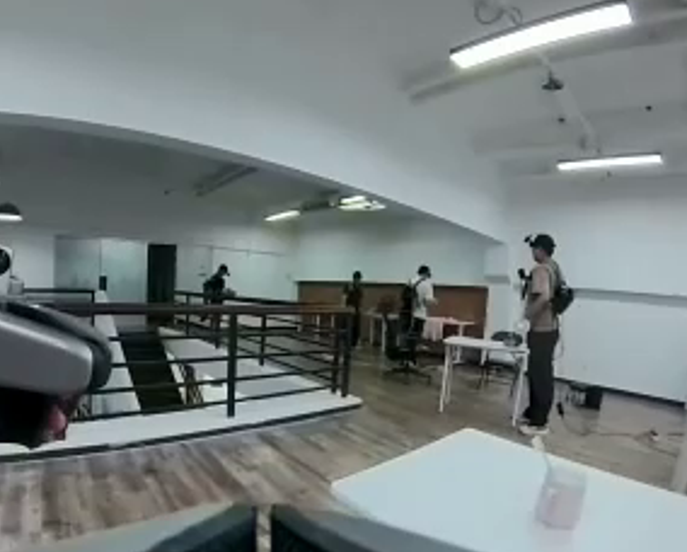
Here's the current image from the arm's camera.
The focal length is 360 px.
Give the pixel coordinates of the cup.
(562, 497)
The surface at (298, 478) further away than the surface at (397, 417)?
No.
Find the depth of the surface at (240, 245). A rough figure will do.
5.2 m.
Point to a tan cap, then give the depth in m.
Tan cap not visible.
